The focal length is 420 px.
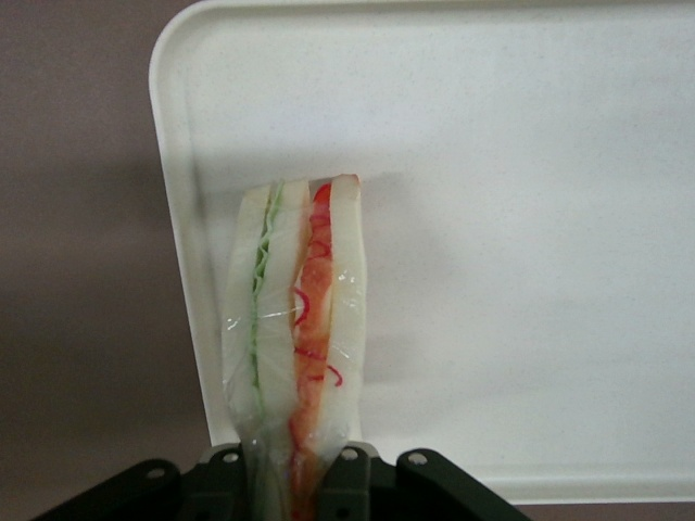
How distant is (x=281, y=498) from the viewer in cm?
10.9

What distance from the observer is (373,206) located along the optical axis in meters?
0.203

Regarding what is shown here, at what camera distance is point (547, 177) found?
0.653ft

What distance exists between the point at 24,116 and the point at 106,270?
7.9cm

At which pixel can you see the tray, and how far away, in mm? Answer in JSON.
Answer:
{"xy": [521, 239], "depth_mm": 209}

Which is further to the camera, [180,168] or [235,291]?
[180,168]

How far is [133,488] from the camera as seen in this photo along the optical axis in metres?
0.099

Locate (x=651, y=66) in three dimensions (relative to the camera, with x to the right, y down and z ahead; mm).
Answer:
(131, -87, 183)

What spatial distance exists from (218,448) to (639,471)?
0.264m

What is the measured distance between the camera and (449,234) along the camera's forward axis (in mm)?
208

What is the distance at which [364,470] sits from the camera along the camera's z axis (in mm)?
112

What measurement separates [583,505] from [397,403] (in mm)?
146

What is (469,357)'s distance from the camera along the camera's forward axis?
9.09 inches

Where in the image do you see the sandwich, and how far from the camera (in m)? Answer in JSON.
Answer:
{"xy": [295, 347], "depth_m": 0.124}

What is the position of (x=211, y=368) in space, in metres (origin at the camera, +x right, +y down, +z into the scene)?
(-0.076, 0.056, 0.230)

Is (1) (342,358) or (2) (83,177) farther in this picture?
(2) (83,177)

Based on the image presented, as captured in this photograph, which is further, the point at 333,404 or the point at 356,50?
the point at 356,50

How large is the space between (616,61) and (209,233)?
201 millimetres

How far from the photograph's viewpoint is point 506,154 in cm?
19.6
